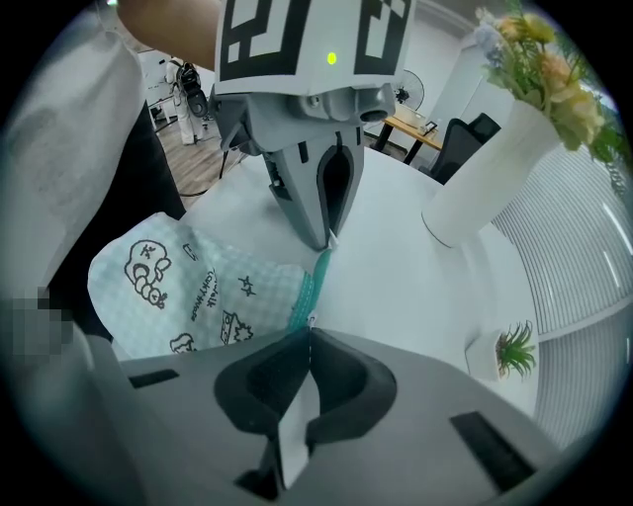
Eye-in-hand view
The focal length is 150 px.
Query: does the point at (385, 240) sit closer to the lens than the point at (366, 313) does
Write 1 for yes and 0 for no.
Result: 0
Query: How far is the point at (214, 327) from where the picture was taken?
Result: about 88 millimetres
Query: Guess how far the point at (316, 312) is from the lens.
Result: about 126 millimetres
